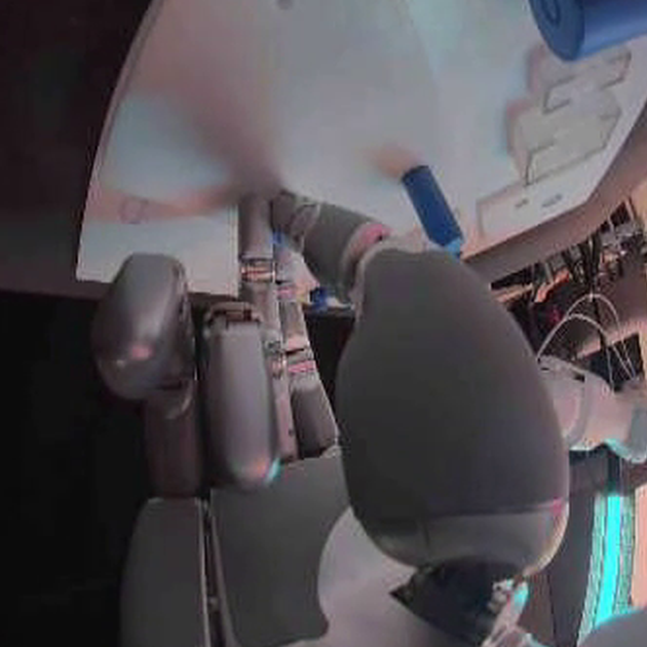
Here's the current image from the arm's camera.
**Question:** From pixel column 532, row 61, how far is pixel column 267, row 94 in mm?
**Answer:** 119

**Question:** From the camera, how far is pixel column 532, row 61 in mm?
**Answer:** 70

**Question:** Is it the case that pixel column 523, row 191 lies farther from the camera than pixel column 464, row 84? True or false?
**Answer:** True

